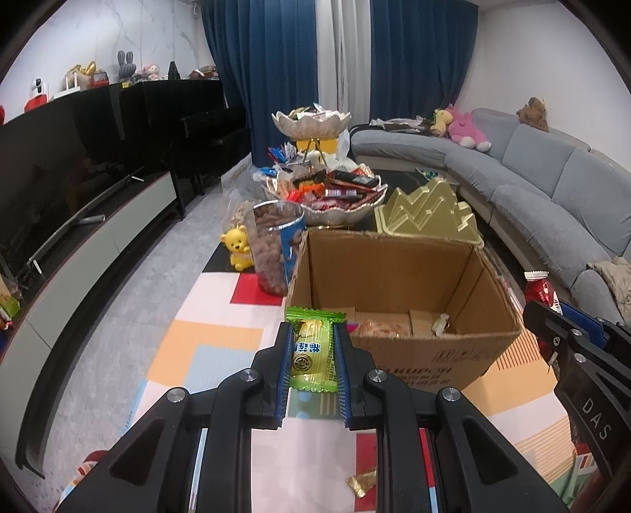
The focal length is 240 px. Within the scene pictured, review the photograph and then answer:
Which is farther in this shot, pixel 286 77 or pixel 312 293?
pixel 286 77

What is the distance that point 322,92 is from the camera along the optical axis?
1.97 metres

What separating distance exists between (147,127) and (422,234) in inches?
71.00

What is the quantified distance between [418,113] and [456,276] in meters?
2.57

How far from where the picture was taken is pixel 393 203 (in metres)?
0.38

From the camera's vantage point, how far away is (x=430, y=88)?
71.87 inches

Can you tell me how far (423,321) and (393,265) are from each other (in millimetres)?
115

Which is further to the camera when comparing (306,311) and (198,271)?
(198,271)

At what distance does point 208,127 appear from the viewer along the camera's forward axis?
59.64 inches

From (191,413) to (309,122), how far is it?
1.752 ft

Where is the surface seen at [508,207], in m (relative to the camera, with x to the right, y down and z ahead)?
(0.946, -0.293, 0.868)

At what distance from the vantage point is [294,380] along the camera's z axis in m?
0.11

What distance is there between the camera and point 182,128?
1.22 metres

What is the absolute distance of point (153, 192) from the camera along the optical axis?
120.1cm

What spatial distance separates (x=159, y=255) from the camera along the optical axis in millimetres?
1246

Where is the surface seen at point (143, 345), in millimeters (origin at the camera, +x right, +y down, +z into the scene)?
(-686, 314, 772)

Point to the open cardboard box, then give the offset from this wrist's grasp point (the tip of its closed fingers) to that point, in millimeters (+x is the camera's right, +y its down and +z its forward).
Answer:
(454, 355), offset (131, 46, 57)
